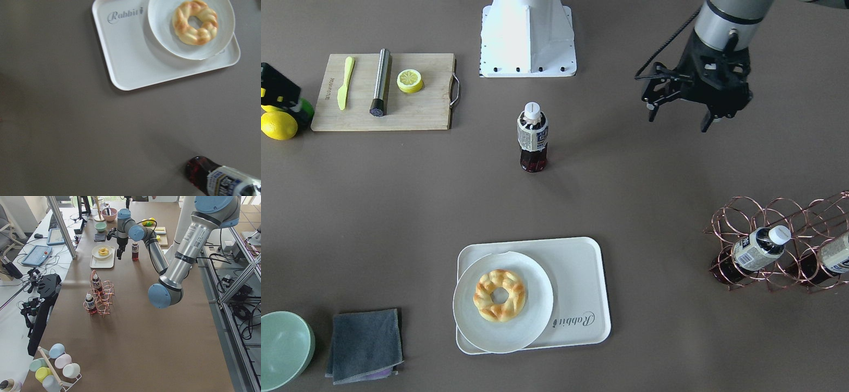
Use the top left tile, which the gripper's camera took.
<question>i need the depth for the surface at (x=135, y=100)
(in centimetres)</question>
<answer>Roughly 42.0 centimetres from the viewpoint.</answer>
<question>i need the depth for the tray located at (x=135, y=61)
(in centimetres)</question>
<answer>Roughly 42.8 centimetres from the viewpoint.</answer>
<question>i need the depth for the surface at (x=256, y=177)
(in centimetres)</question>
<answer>Roughly 41.9 centimetres from the viewpoint.</answer>
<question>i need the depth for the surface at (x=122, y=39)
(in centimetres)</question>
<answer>Roughly 43.2 centimetres from the viewpoint.</answer>
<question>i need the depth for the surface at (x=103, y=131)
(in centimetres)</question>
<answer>Roughly 40.7 centimetres from the viewpoint.</answer>
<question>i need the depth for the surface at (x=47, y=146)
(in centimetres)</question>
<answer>Roughly 39.5 centimetres from the viewpoint.</answer>
